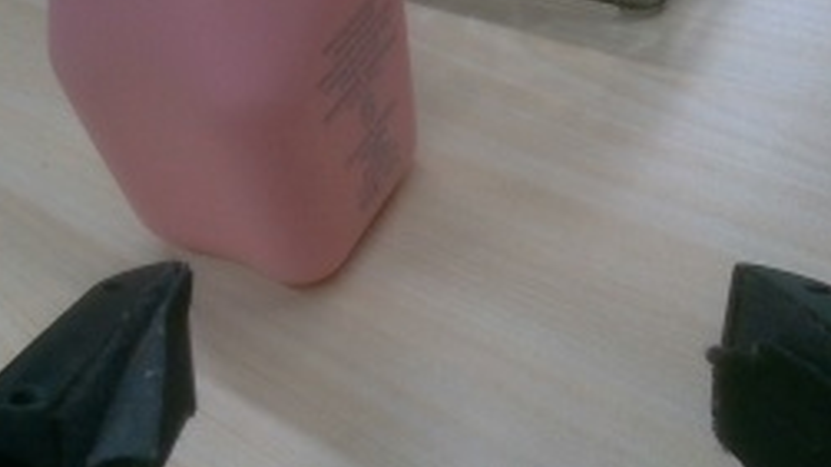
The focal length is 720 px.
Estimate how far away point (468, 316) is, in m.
0.184
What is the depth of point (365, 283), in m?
0.195
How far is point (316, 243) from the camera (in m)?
0.179
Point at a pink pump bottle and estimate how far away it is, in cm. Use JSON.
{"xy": [230, 14], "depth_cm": 13.6}
